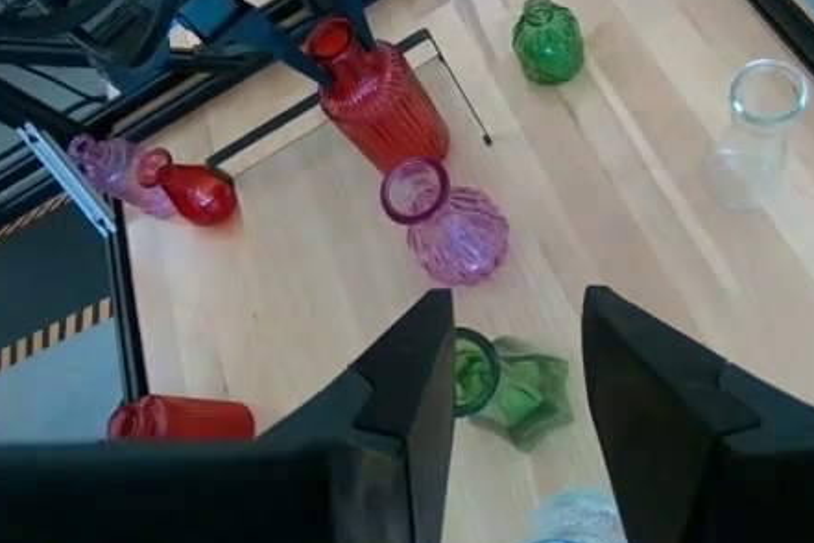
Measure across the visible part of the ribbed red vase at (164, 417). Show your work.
Actual span ≈ 13.1 cm
Opposite edges: (111, 416), (253, 420)
Apparent span = √((253 - 111)² + (420 - 416)²) = 142 px
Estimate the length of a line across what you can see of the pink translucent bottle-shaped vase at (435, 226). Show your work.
Actual span ≈ 5.1 cm
Opposite edges: (411, 246), (479, 192)
Apparent span = √((479 - 411)² + (246 - 192)²) = 87 px
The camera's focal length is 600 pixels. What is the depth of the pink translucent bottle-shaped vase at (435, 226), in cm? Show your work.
Depth = focal length × actual span / apparent span = 600 × 5.1 / 87 = 35.2 cm
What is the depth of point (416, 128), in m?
0.39
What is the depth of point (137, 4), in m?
0.27
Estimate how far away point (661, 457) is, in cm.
7.2
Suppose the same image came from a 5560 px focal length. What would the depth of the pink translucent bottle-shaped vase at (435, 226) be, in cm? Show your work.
Depth = focal length × actual span / apparent span = 5560 × 5.1 / 87 = 325.9 cm
